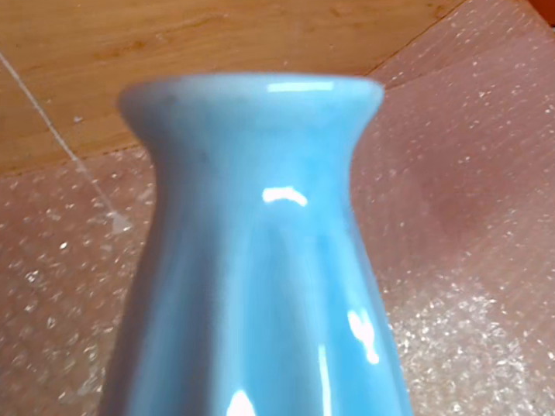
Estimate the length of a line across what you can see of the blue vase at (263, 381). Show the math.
True size ≈ 4.5 cm
Opposite edges: (106, 381), (404, 381)
Apparent size = 404 − 106 = 298 px
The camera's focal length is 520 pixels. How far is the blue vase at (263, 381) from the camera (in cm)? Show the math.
Distance from the camera = focal length × true size ÷ apparent size = 520 × 4.5 ÷ 298 = 7.9 cm
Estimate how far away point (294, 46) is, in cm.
37.1
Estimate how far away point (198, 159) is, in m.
0.08
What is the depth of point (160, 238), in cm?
7.9
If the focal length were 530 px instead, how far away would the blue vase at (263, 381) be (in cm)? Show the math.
Distance from the camera = focal length × true size ÷ apparent size = 530 × 4.5 ÷ 298 = 8.0 cm
